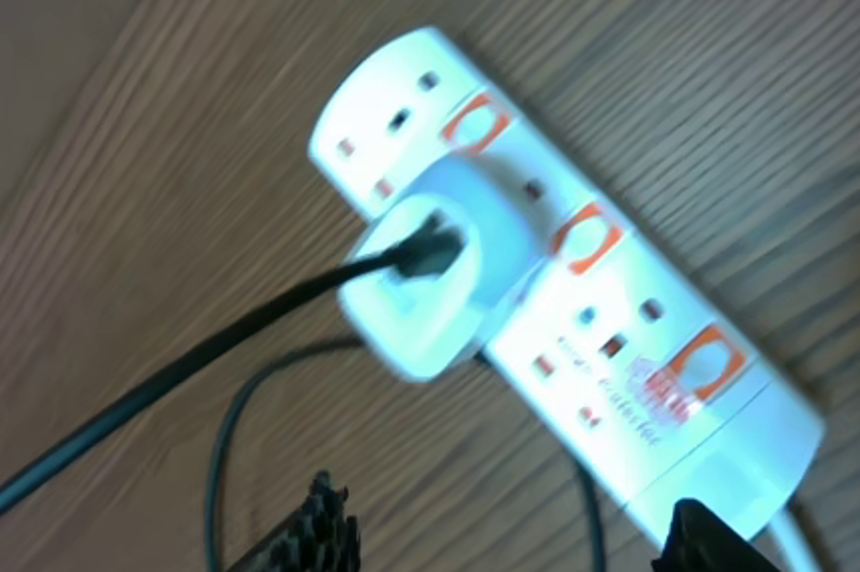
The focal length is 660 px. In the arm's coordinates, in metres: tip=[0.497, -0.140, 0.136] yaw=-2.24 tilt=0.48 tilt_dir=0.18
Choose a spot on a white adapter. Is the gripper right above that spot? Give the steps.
White adapter: pixel (427, 321)
Going straight down, the gripper lands at: (660, 362)
Gap right in the image ~ -0.065 m
Gap up in the image ~ 0.013 m
Image right, in the arm's axes = (cos(yaw), sin(yaw)) = (cos(-2.24), sin(-2.24)) = (-0.620, -0.784)
Image up, in the arm's axes = (-sin(yaw), cos(yaw)) = (0.784, -0.620)
Move = gap right * image right + gap up * image up = -0.065 * (-0.620, -0.784) + 0.013 * (0.784, -0.620) = (0.050, 0.043) m
Goal = tip + move = (0.497, -0.140) + (0.050, 0.043) = (0.547, -0.097) m
Length of the move = sqrt(0.050**2 + 0.043**2) = 0.066 m
Lined up (within 0.02 m)? 0.066 >= 0.02, so no
